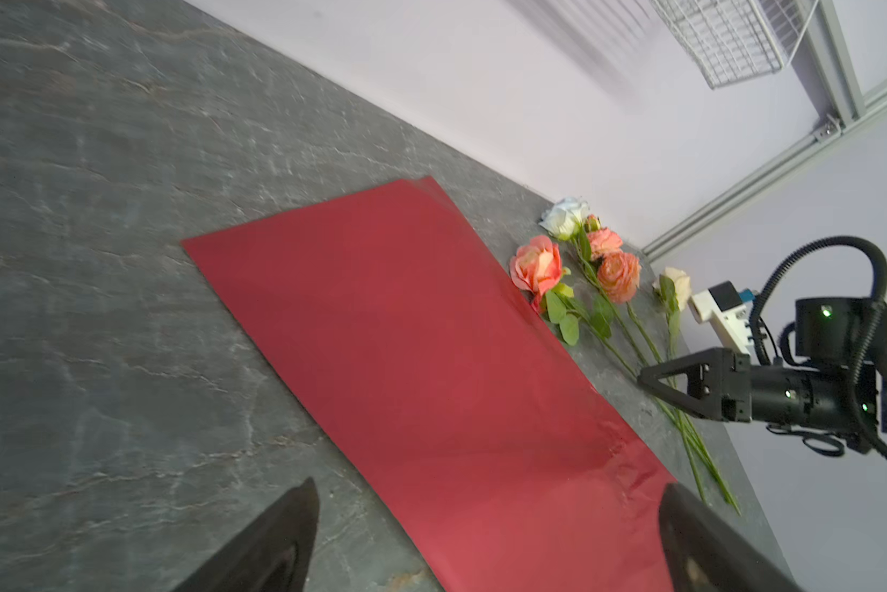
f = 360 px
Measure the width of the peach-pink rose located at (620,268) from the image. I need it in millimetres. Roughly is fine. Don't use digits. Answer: sixty-five millimetres
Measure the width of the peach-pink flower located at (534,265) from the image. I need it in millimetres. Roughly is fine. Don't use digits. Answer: sixty-five millimetres
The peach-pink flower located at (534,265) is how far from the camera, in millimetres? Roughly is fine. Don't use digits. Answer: four hundred thirty-one millimetres
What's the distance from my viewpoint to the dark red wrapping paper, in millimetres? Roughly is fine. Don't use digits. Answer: three hundred ten millimetres
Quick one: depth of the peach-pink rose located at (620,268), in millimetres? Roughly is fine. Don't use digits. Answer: five hundred seventy-five millimetres
